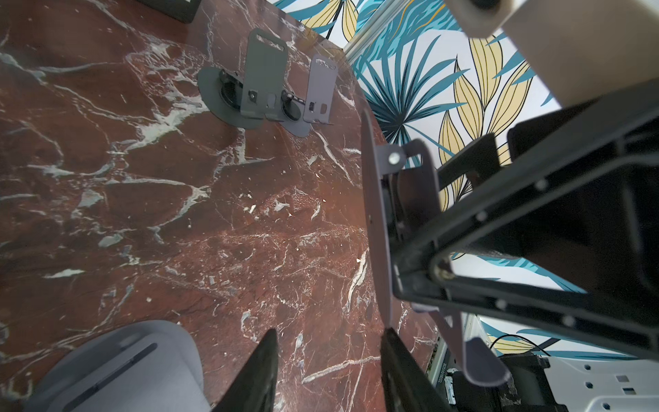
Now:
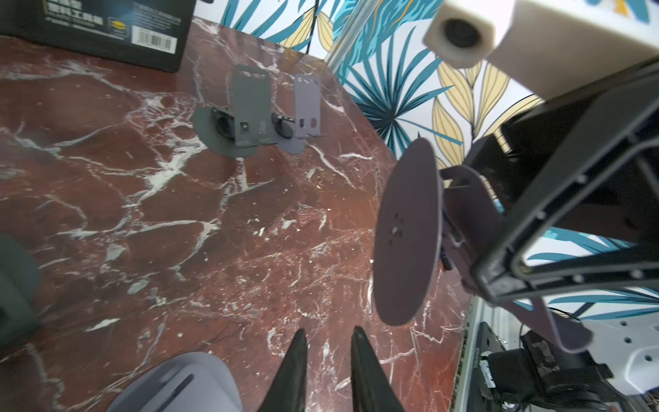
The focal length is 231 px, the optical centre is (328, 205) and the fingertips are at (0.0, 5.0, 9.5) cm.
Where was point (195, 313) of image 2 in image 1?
[169, 280]
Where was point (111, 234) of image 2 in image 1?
[89, 179]
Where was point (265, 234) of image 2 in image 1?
[255, 212]
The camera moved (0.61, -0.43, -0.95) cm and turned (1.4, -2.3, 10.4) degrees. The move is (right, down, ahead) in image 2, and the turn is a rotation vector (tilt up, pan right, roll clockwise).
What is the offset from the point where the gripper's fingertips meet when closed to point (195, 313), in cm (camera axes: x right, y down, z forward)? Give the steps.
Same point in image 1: (169, 280)
Lens distortion: small
Without the rotation = (169, 280) rotated by (-1.4, 2.3, -10.4) degrees = (197, 311)
Disparity in x = 197 - 195 = 2 px, too small to triangulate
Estimated depth ≈ 19.2 cm
Right of the camera ≈ -11.0 cm
Down from the camera ≈ 8.4 cm
Offset = (right, down, depth) - fingertips = (-11.0, 8.4, 19.2) - (0.0, 5.0, 9.5) = (-11.0, 3.4, 9.7) cm
Between the fingers? no
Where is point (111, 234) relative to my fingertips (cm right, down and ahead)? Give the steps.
Same point in image 1: (89, 179)
Lens distortion: small
Without the rotation = (89, 179) rotated by (-1.4, 2.3, -10.4) degrees = (107, 227)
Disparity in y = 227 - 234 = -7 px, too small to triangulate
Estimated depth ≈ 18.5 cm
Right of the camera ≈ -17.5 cm
Down from the camera ≈ 2.2 cm
Offset = (right, down, depth) - fingertips = (-17.5, 2.2, 18.5) - (0.0, 5.0, 9.5) = (-17.5, -2.8, 9.0) cm
Between the fingers? no
